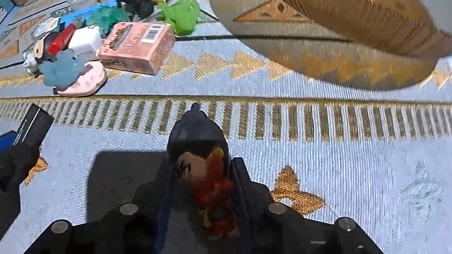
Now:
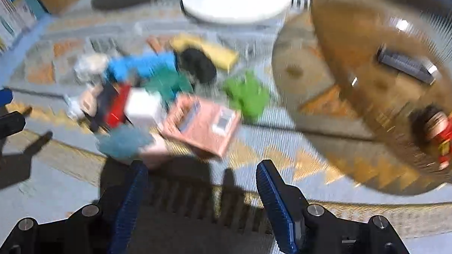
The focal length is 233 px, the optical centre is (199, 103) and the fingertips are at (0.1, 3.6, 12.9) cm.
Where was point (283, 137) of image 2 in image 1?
[218, 44]
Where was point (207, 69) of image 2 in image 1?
[142, 0]
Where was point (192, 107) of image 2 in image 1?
[126, 30]
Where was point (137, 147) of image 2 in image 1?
[77, 75]
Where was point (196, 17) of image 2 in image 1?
out of view
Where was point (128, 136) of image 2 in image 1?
[67, 64]
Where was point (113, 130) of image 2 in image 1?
[53, 60]
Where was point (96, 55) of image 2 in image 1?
[52, 18]
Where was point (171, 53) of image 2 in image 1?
[115, 0]
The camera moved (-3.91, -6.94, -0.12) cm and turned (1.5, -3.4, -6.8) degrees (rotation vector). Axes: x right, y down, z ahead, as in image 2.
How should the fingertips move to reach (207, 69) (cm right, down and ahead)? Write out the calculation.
Same point in image 1: (142, 0)
Lens distortion: too large to triangulate
Depth ≈ 22.4 cm
Right of the camera = (x − centre x) × depth / focal length = (207 − 199) × 22.4 / 233 = 0.8 cm
Down from the camera = (y − centre y) × depth / focal length = (69 − 103) × 22.4 / 233 = -3.3 cm
From the fingertips = (right, down, depth) − fingertips = (0.8, -3.3, 22.4) − (0.1, 3.6, 12.9) = (0.7, -6.9, 9.5) cm
Would closing now pinch that exact spot? no
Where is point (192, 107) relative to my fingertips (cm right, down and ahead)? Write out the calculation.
Same point in image 1: (126, 30)
Lens distortion: too large to triangulate
Depth ≈ 19.4 cm
Right of the camera = (x − centre x) × depth / focal length = (192 − 199) × 19.4 / 233 = -0.6 cm
Down from the camera = (y − centre y) × depth / focal length = (107 − 103) × 19.4 / 233 = 0.3 cm
From the fingertips = (right, down, depth) − fingertips = (-0.6, 0.3, 19.4) − (0.1, 3.6, 12.9) = (-0.7, -3.3, 6.5) cm
Would closing now pinch that exact spot? no
